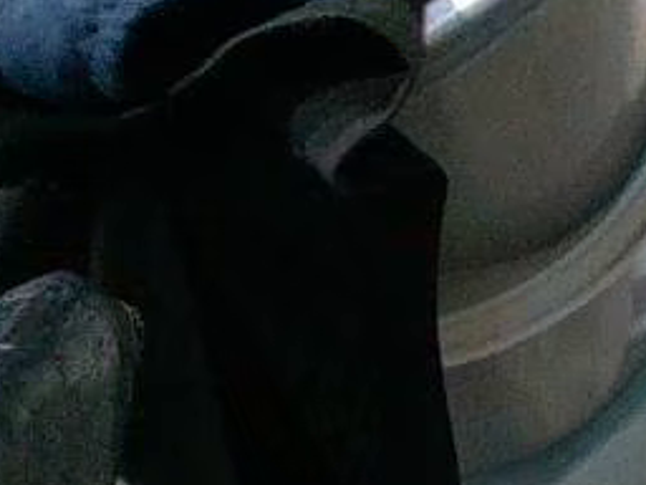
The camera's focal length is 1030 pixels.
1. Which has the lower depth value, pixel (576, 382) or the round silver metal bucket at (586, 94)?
That would be the round silver metal bucket at (586, 94).
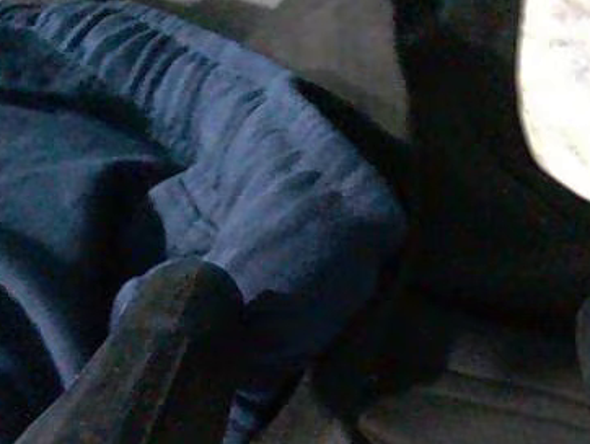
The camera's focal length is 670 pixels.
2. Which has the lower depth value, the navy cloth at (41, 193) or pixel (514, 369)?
That would be pixel (514, 369).
